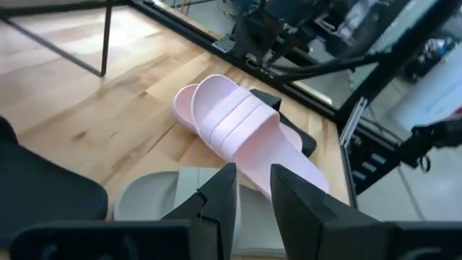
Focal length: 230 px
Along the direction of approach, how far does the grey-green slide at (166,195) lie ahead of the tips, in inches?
around 5.6 inches
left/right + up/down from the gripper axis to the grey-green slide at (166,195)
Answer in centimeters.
left by 9.1 centimeters, down by 11.2 centimeters
